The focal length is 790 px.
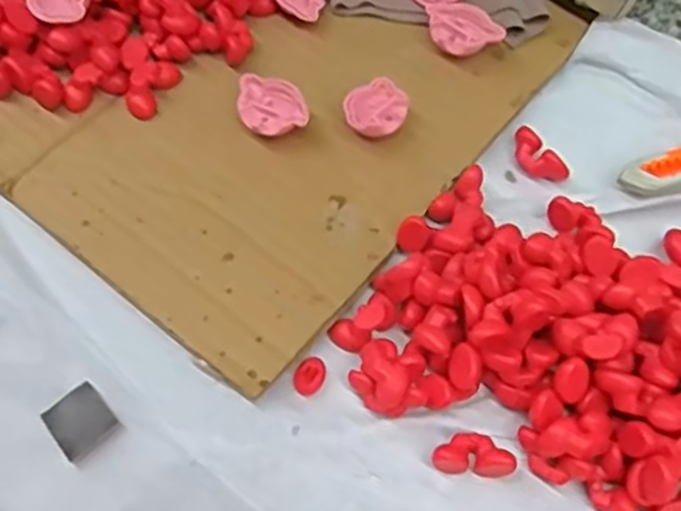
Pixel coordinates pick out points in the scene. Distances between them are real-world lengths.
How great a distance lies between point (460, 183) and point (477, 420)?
0.106 metres

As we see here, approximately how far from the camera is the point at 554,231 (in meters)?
0.355

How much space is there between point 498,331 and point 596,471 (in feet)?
0.216

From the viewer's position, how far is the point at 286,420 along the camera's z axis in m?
0.319

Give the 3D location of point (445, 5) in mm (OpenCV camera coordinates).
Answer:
(52, -123, 392)

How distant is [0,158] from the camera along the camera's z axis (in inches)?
14.44

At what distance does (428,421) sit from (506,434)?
0.104 feet

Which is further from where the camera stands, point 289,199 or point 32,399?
point 289,199

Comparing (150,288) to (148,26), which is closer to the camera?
(150,288)

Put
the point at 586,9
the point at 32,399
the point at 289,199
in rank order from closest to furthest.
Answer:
the point at 32,399 → the point at 289,199 → the point at 586,9

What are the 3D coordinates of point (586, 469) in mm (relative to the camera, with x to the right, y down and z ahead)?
(94, 82, 302)

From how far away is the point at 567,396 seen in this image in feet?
0.997

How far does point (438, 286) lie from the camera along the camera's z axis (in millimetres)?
325

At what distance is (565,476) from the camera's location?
0.306 meters

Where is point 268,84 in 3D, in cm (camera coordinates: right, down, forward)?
(-3.3, -8.0, 37.0)

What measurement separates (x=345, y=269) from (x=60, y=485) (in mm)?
142

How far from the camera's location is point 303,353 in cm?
32.9

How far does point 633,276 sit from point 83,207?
0.239 m

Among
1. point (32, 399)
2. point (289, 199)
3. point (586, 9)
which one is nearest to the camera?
point (32, 399)

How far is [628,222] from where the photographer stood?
358 mm

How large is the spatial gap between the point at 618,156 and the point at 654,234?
4.4 cm

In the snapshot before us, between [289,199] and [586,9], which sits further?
[586,9]

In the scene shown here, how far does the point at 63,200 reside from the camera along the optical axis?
35.7 centimetres
